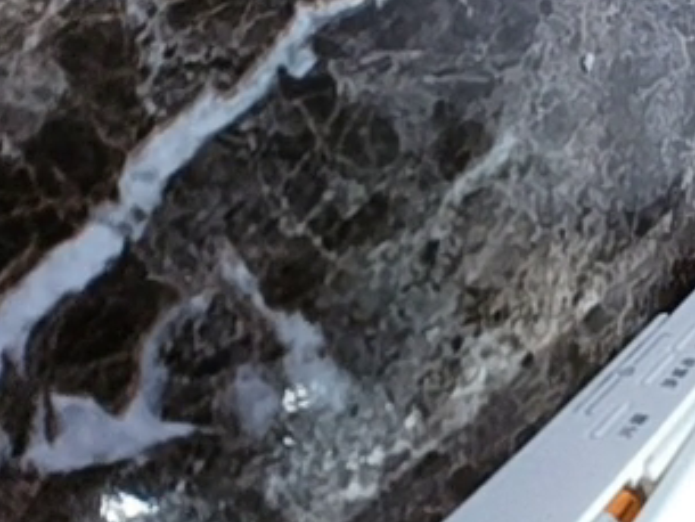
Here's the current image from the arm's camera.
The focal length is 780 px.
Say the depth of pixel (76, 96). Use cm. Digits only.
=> 8.0
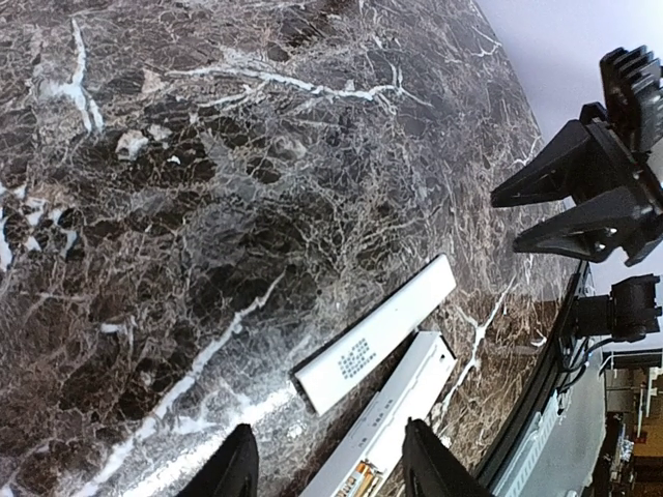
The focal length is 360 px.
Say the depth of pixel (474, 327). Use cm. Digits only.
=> 27.9
